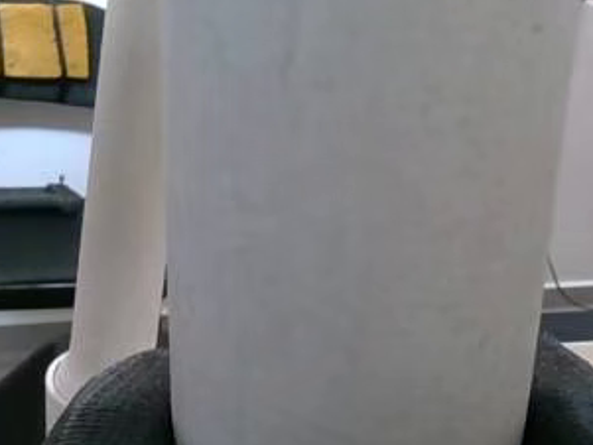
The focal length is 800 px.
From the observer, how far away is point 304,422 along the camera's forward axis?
63 mm

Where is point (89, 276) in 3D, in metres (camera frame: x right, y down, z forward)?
(-0.094, 0.025, 0.361)

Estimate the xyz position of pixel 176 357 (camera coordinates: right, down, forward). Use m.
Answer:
(-0.011, 0.012, 0.071)

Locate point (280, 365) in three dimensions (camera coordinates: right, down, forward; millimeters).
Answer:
(-1, 11, 63)

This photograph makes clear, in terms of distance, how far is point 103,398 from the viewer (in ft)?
0.250

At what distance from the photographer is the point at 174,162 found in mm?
66

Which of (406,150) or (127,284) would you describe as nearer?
(406,150)

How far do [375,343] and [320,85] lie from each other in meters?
0.020

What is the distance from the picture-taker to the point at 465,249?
0.204 ft

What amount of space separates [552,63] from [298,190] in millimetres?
22

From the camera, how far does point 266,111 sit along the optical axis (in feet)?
0.198

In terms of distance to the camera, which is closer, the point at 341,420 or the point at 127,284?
the point at 341,420

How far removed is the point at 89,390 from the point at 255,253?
0.091ft

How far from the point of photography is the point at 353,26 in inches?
2.33

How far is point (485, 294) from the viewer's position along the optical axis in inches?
2.51

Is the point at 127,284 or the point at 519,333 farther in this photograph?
the point at 127,284

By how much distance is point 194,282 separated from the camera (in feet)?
0.216

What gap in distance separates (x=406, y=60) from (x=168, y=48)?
19 mm

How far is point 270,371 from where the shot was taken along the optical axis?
6.4 centimetres
